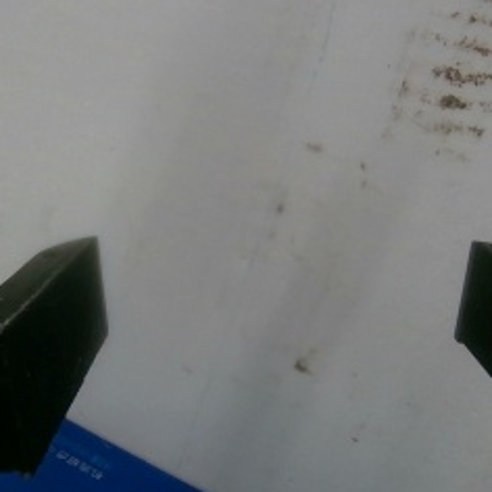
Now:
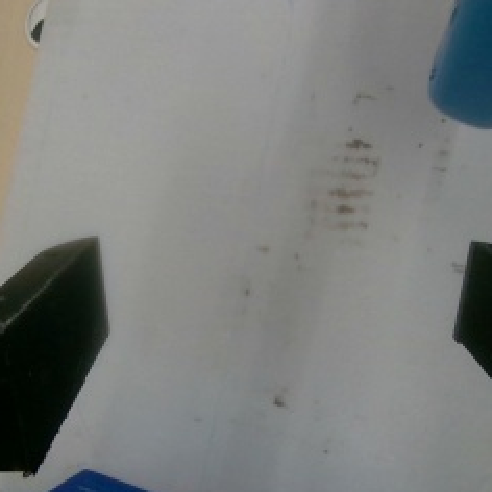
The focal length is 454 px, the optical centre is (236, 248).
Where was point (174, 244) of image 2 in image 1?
[181, 124]
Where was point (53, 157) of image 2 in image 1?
out of view
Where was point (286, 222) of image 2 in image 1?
[357, 110]
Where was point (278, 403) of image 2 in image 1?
[300, 367]
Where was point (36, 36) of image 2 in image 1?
out of view
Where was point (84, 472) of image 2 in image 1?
hidden
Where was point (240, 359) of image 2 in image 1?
[257, 301]
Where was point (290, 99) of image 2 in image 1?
out of view
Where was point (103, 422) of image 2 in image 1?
hidden
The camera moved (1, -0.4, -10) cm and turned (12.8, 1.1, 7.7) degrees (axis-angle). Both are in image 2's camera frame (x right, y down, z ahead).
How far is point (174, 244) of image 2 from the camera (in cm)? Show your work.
Match in image 1: (181, 124)
Lens distortion: small
Without the rotation = (181, 124) rotated by (-12.8, -1.1, -7.7) degrees = (165, 237)
Parallax in x = 165 − 174 = -9 px, too small to triangulate
Estimated depth ≈ 32.8 cm
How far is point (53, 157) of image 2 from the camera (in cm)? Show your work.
Match in image 1: out of view, so can't triangulate
Estimated depth ≈ 35.7 cm
